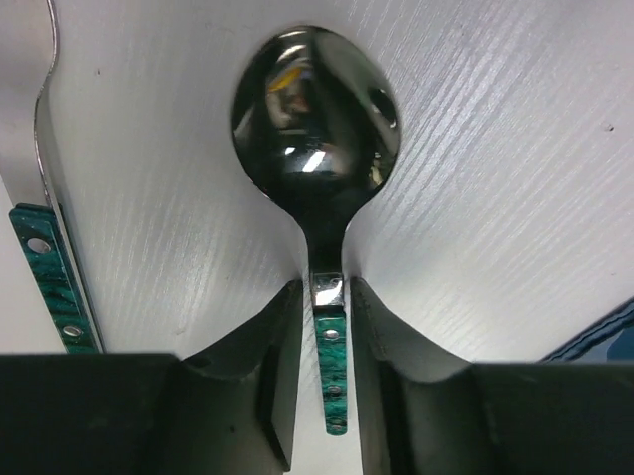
The actual distance between pixel (126, 163) and pixel (337, 182) is close to 0.060 m.
The camera is separated from pixel (494, 140) by 0.106 m.
Pixel (159, 54) and pixel (622, 270) sit about 0.166 m from each other.
Of pixel (337, 182) and pixel (618, 292), the more distant from the viewpoint is pixel (618, 292).
Pixel (622, 270) appears at a camera distance of 0.140 m.
